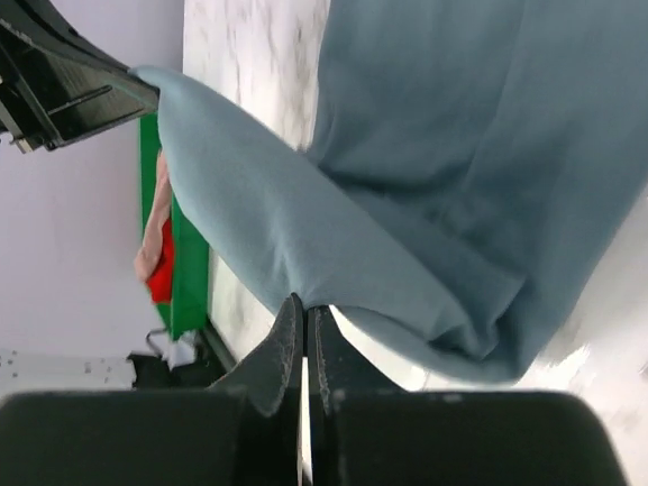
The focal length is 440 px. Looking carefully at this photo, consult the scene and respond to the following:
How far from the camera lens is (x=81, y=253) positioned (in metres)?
0.833

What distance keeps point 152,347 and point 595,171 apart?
68.4cm

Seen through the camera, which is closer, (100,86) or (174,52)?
(100,86)

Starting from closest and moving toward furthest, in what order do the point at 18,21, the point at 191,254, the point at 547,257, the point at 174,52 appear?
the point at 547,257 → the point at 18,21 → the point at 191,254 → the point at 174,52

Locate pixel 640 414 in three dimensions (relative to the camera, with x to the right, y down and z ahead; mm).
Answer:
(144, 78, 201)

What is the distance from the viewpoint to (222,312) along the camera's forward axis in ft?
2.212

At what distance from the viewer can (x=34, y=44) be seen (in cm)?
26.9

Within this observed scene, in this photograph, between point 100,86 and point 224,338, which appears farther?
point 224,338

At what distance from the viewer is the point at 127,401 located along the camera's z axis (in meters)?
0.033

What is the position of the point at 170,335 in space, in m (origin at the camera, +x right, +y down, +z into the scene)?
(-0.262, 0.157, 0.737)

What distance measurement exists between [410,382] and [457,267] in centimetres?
11.5

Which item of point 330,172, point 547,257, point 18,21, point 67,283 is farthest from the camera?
point 67,283

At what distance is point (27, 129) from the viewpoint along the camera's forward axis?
296 millimetres

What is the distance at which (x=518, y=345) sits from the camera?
233mm

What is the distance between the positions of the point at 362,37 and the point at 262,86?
18.4cm

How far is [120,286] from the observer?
2.960ft

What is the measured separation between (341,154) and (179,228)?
1.221 ft

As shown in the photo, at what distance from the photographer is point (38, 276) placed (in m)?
0.809

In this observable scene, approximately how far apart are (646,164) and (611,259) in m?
0.044

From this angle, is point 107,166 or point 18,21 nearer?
point 18,21

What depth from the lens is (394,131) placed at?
0.314 m

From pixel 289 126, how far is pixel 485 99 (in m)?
0.236

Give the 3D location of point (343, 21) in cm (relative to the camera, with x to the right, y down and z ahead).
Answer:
(1.5, -17.8, 35.3)
